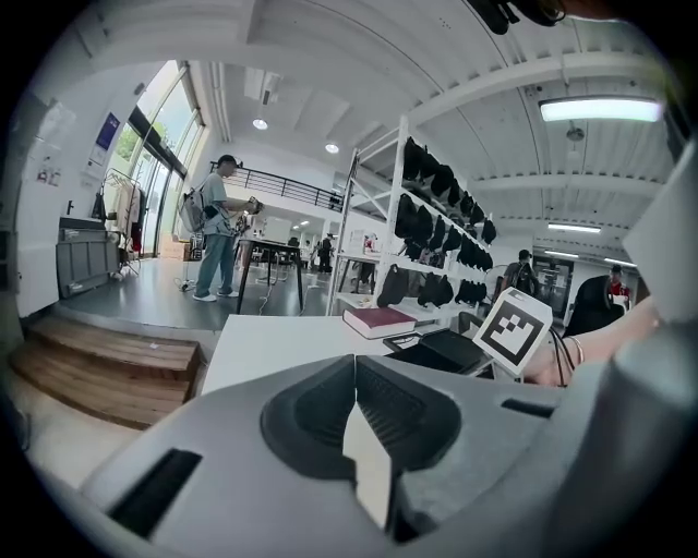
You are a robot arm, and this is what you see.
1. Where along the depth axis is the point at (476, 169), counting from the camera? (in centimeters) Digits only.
214.1
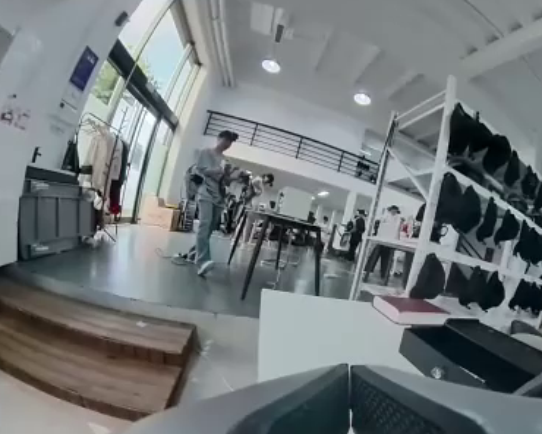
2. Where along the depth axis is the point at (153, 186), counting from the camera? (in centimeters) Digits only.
541.8
